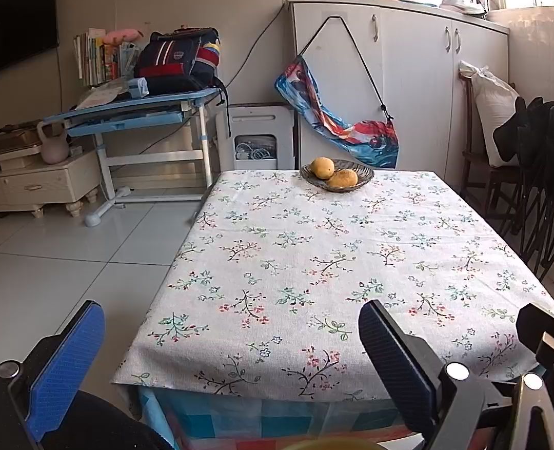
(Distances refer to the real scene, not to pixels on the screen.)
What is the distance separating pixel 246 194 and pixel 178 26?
1321mm

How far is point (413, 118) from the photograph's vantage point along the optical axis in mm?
1391

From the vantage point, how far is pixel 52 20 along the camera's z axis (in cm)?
121.0

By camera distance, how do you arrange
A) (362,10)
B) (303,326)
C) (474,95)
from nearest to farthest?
(303,326) < (362,10) < (474,95)

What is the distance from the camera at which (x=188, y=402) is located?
285 mm

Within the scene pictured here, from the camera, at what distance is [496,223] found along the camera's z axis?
4.391 ft

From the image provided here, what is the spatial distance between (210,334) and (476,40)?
1755 millimetres

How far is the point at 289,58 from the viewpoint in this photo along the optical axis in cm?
146.0

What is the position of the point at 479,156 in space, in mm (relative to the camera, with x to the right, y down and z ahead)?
(1032, -324, 1333)

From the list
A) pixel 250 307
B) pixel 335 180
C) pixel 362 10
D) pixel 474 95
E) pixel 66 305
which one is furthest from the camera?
pixel 474 95

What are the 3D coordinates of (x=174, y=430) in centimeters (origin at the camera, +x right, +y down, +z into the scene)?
(-11.5, 25.4, 31.4)

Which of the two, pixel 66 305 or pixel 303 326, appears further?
pixel 66 305

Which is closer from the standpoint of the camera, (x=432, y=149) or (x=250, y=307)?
(x=250, y=307)

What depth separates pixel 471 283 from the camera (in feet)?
1.107

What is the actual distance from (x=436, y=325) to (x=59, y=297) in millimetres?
1149

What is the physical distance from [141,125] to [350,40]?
986 millimetres

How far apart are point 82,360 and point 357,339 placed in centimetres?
25.0

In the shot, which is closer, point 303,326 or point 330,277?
point 303,326

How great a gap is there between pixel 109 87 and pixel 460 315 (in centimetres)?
154.2

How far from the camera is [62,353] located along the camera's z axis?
68 mm

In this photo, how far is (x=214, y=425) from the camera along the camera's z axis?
1.007 feet

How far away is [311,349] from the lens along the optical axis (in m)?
0.269

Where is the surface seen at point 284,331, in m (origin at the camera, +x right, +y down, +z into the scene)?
(0.009, 0.101, 0.289)
